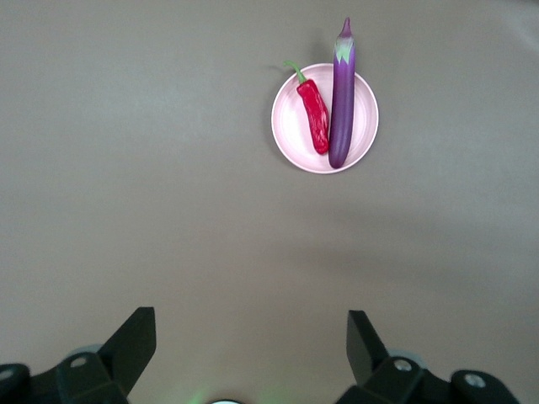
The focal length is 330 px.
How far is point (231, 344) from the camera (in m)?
0.69
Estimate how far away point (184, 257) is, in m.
0.66
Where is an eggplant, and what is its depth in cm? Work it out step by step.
Position in the image: (341, 124)
Edge pixels: (339, 168), (347, 17)
Size in the image = √((347 − 339)² + (168 − 17)²) = 151 px
Actual size ≈ 25.3 cm
Distance = focal length × actual size ÷ size in the image = 330 × 25.3 ÷ 151 = 55.3 cm
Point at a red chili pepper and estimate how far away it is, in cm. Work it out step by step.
Position in the image: (307, 90)
Edge pixels: (300, 72), (328, 149)
Size in the image = √((328 − 300)² + (149 − 72)²) = 82 px
Actual size ≈ 14.6 cm
Distance = focal length × actual size ÷ size in the image = 330 × 14.6 ÷ 82 = 58.8 cm
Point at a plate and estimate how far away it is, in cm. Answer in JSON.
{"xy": [289, 115], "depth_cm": 61.6}
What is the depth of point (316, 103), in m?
0.58
